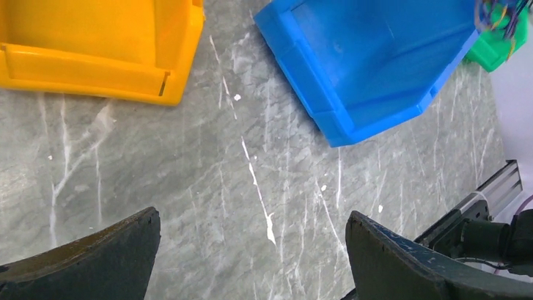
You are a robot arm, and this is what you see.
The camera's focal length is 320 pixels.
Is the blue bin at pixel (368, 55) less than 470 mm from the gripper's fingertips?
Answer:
yes
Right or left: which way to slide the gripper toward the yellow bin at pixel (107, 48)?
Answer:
Left, as far as I can tell.
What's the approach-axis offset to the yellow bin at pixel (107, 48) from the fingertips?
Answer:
Something like 15.1 cm.
